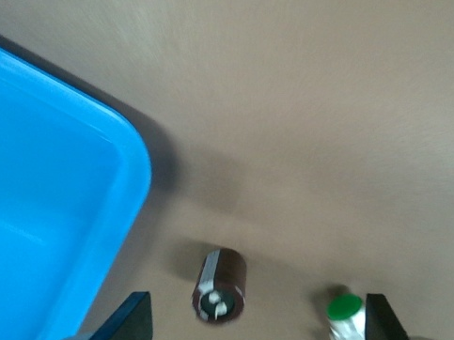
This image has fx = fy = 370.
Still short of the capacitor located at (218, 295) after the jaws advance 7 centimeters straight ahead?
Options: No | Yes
No
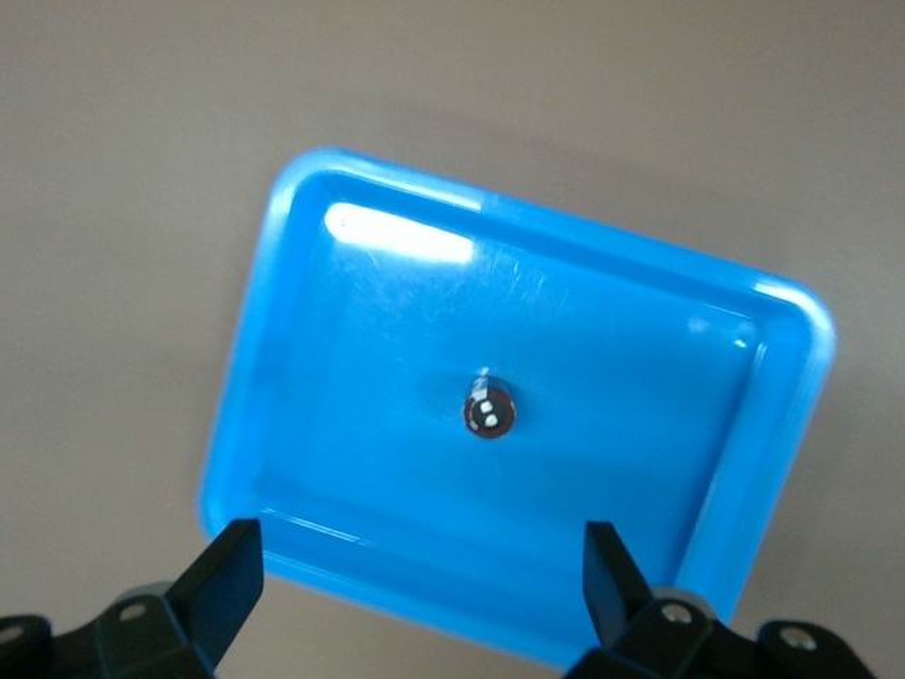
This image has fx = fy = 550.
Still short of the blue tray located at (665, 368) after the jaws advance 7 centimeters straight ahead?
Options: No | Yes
Yes
